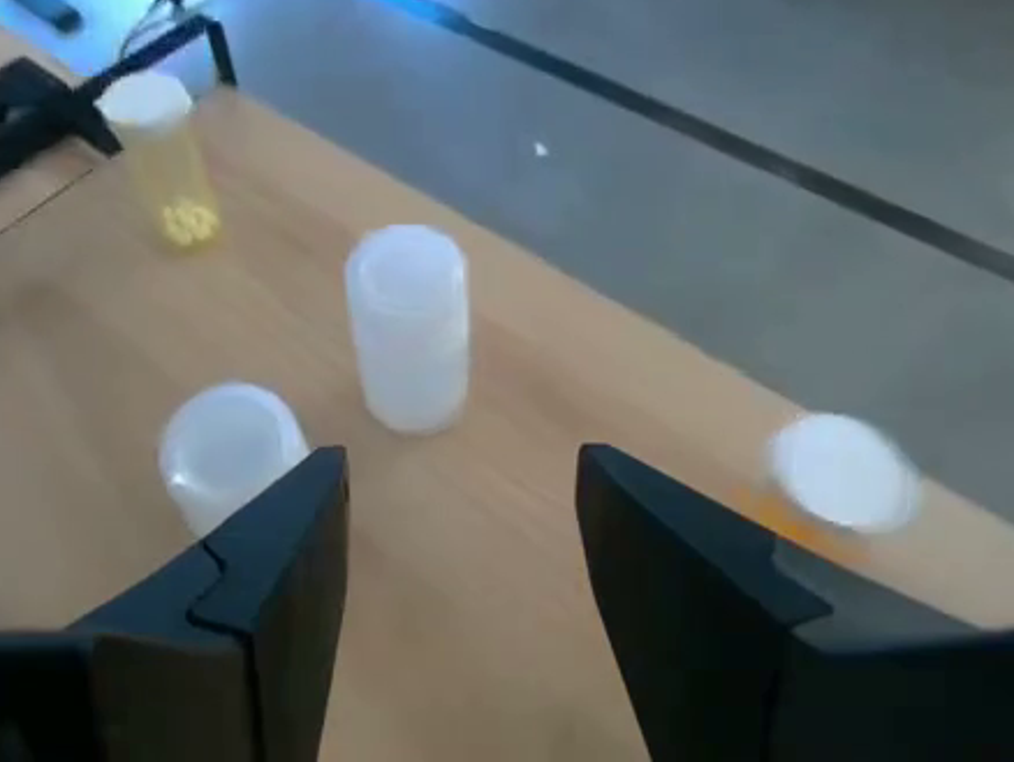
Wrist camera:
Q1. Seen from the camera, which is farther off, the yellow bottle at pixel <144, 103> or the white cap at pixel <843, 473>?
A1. yellow bottle

